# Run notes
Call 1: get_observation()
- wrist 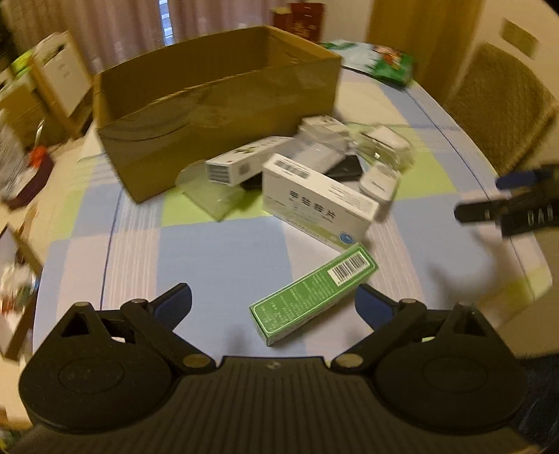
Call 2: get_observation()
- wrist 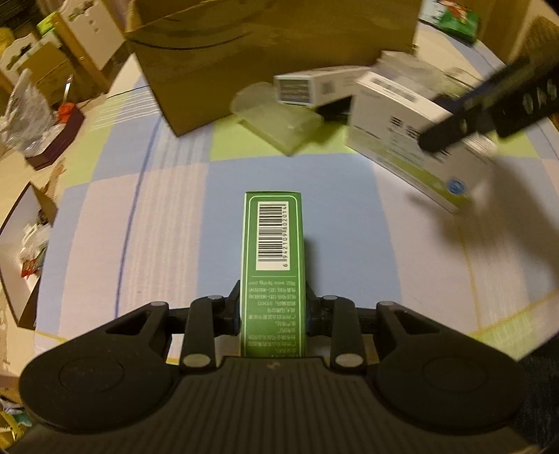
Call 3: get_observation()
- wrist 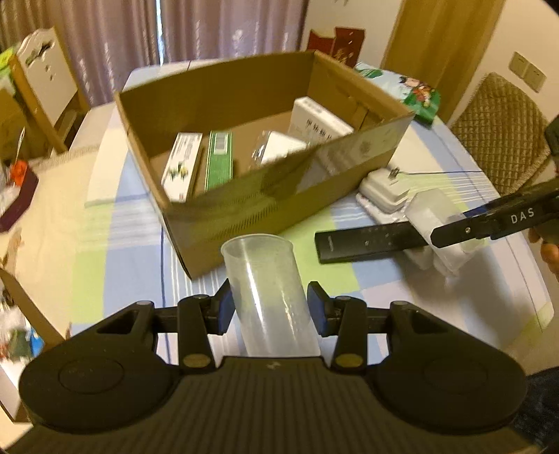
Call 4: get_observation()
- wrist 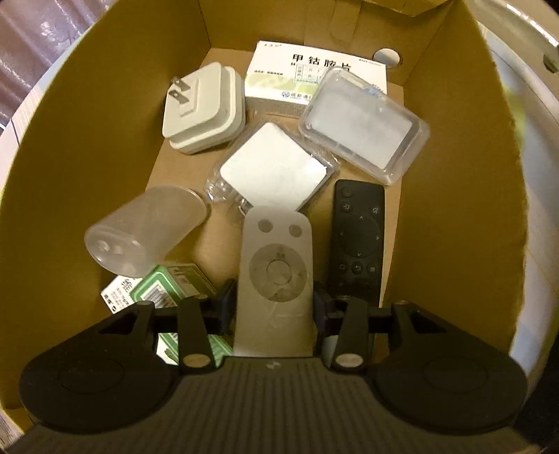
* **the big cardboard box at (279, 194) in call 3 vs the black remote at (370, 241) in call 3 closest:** the big cardboard box
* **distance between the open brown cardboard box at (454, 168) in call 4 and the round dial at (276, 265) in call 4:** 11.5 cm
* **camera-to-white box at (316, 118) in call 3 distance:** 34.5 cm
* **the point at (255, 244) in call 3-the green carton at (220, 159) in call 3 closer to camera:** the point at (255, 244) in call 3
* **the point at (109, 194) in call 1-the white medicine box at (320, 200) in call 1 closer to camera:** the white medicine box at (320, 200) in call 1
